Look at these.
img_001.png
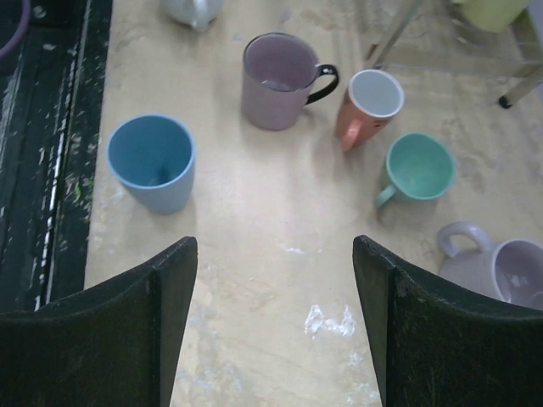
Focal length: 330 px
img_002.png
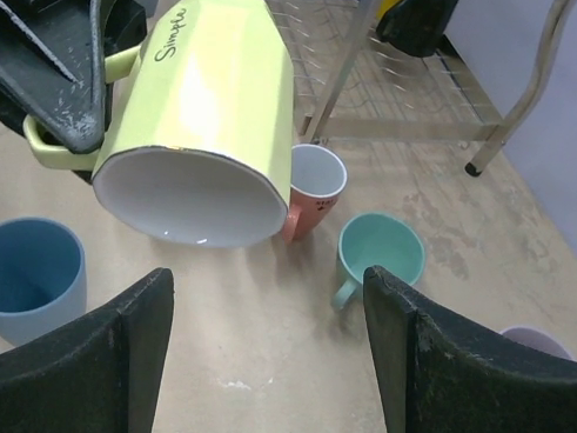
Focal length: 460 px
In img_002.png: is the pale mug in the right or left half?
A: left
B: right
A
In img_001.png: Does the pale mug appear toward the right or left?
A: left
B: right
B
